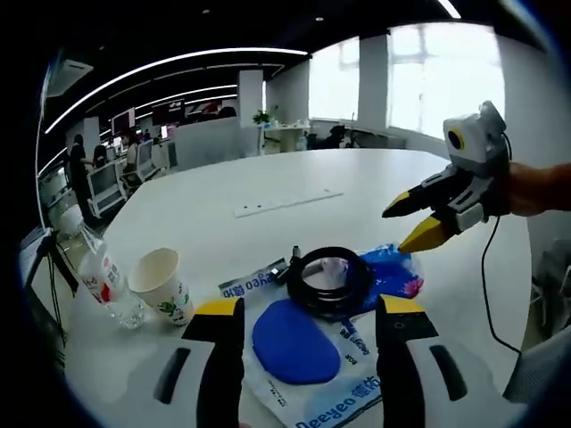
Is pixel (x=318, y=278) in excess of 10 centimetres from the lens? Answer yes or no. yes
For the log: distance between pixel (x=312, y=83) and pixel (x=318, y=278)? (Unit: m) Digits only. 4.644
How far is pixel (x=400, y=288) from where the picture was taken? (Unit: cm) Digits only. 22.5
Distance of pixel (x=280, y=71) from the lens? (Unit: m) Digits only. 4.456
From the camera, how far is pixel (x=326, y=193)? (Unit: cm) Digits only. 51.2
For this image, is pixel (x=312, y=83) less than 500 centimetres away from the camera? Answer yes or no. yes
